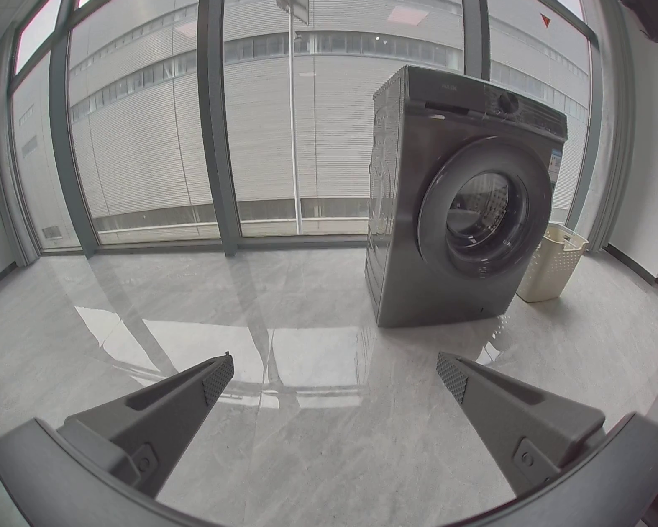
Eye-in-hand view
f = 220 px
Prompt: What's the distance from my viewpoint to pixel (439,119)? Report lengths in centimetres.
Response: 41.8 cm

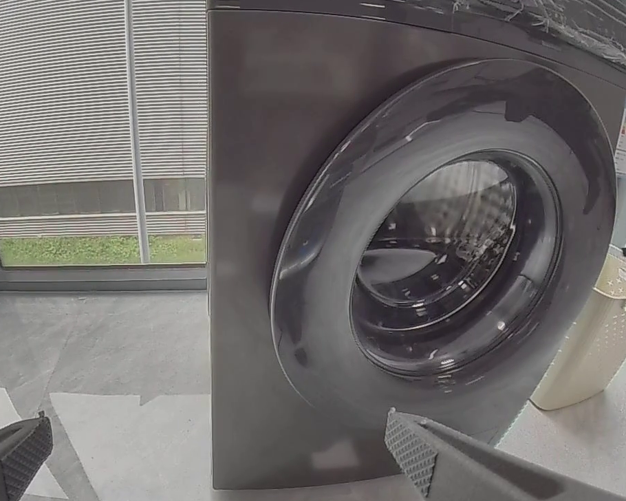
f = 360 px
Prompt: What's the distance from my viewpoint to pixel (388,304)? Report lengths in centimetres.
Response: 51.9 cm

